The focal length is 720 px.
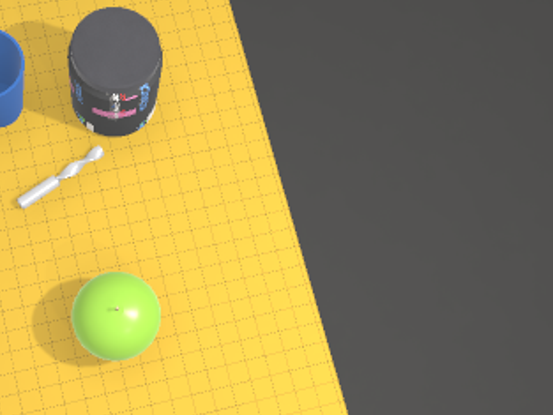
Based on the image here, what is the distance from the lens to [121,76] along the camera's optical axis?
644 mm

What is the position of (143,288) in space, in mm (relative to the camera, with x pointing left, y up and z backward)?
(121, -74, -641)

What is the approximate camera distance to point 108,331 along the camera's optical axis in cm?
61.4

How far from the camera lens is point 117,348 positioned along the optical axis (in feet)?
2.036

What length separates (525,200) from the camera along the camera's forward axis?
1.598m

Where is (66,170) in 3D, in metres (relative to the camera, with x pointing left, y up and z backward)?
(0.215, 0.039, -0.713)

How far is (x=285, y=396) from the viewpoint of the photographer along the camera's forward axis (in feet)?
2.322

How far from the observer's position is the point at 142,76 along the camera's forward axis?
0.649 metres

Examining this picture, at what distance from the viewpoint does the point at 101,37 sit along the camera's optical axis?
65.1 cm

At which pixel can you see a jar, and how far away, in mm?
(113, 71), 644 mm

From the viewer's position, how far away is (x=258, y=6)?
1.589 meters
